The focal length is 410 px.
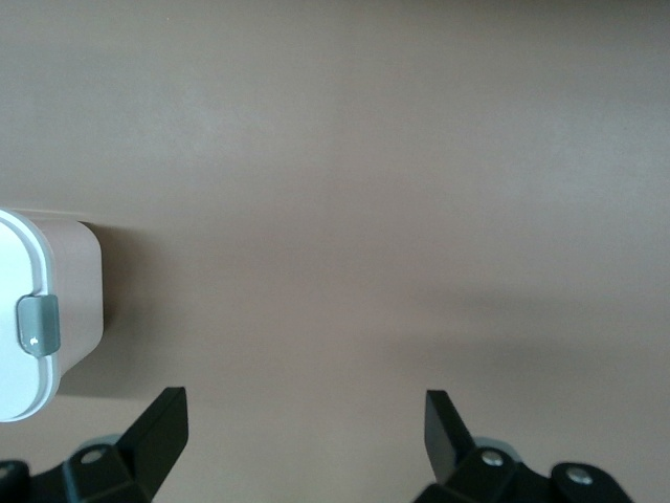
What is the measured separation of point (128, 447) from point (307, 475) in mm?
578

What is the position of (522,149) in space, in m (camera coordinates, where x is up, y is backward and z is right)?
(0.138, -0.535, 0.246)

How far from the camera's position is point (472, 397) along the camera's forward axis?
0.592 m

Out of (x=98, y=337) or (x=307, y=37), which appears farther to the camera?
(x=98, y=337)

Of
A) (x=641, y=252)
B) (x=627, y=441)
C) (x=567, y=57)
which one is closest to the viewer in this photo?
(x=567, y=57)

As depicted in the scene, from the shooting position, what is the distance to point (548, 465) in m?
0.607

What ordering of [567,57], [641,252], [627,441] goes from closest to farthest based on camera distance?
[567,57], [641,252], [627,441]

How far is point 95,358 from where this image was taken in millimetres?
593

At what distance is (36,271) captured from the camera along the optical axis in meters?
0.417

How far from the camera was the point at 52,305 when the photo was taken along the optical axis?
0.428 metres

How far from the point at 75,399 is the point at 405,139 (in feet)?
2.013

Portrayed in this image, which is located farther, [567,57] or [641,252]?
[641,252]

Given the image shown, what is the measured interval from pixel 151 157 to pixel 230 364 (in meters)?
0.310

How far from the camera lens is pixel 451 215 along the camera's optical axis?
0.550 meters

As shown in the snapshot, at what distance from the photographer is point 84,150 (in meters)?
0.545

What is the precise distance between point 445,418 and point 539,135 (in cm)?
51.2

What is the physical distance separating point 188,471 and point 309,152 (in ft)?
1.688

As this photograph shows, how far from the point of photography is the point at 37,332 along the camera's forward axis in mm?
416

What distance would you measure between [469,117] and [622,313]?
0.352 meters

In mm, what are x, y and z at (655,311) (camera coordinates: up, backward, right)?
(-83, -567, 449)

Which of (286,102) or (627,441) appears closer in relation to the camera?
(286,102)

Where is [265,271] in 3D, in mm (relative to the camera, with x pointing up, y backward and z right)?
(-26, -568, -101)

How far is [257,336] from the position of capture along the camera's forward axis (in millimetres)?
583
